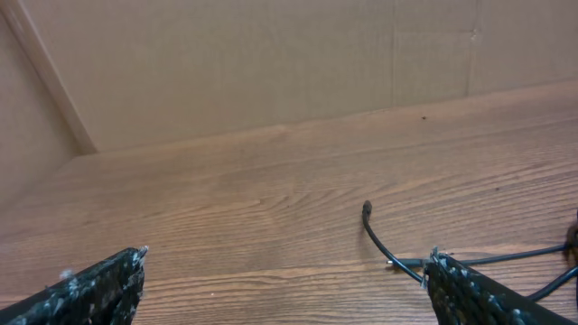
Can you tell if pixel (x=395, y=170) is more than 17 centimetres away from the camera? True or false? True
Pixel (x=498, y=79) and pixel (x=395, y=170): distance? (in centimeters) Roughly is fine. 35 centimetres
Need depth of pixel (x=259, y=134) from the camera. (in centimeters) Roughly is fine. 60 centimetres
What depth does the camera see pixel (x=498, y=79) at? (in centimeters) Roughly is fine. 57 centimetres
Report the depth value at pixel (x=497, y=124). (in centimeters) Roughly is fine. 47 centimetres
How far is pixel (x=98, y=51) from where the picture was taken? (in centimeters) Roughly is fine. 56 centimetres
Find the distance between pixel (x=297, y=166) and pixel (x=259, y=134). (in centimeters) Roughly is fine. 16 centimetres
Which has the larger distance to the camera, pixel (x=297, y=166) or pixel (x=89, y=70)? Pixel (x=89, y=70)
